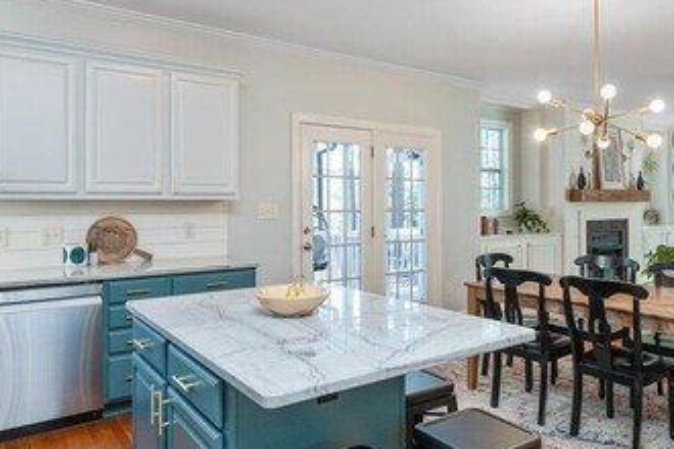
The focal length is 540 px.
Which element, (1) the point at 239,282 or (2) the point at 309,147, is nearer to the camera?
(1) the point at 239,282

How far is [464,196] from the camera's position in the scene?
5594 millimetres

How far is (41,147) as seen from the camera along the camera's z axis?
3348mm

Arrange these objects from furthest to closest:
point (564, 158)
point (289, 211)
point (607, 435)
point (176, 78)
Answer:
point (564, 158) → point (289, 211) → point (176, 78) → point (607, 435)

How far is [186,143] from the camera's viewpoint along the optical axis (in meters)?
3.82

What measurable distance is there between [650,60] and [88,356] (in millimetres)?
5106

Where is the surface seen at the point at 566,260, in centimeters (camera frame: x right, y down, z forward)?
(299, 45, 688)

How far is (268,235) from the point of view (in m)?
4.46

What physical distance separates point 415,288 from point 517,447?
12.2 ft

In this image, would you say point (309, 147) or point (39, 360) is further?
point (309, 147)

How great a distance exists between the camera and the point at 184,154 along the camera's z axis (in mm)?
3813

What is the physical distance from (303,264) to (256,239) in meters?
0.46

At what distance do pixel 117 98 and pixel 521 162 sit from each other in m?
5.37

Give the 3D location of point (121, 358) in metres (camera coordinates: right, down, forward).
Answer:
(-1.27, 0.78, 3.34)

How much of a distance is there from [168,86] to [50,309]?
1591 millimetres

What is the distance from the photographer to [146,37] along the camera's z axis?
393 cm

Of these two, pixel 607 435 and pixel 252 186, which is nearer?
pixel 607 435

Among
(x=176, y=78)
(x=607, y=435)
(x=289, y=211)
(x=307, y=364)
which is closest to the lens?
(x=307, y=364)

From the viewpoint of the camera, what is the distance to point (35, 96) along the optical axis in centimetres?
331

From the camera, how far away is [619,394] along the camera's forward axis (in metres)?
3.68

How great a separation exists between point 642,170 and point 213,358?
27.8 ft

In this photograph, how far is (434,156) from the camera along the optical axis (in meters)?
5.33

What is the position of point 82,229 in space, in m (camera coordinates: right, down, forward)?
(-1.67, 0.02, 3.72)
